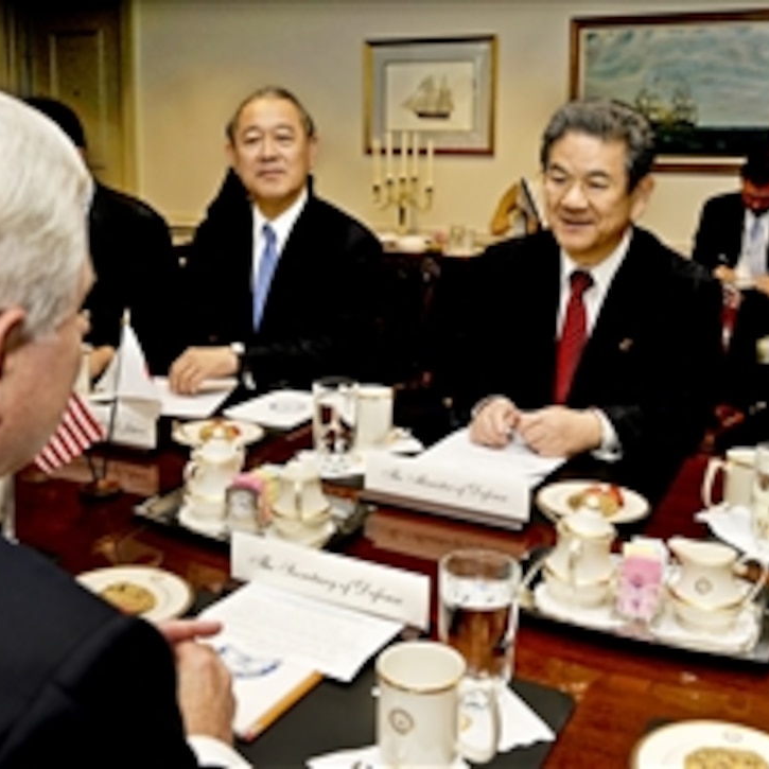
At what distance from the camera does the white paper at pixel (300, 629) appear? 171 cm
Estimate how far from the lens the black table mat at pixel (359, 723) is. 156 cm
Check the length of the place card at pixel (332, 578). 20 cm
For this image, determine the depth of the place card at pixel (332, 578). 176 cm
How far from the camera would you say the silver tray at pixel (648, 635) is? 171 cm
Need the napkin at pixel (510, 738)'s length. 21 cm
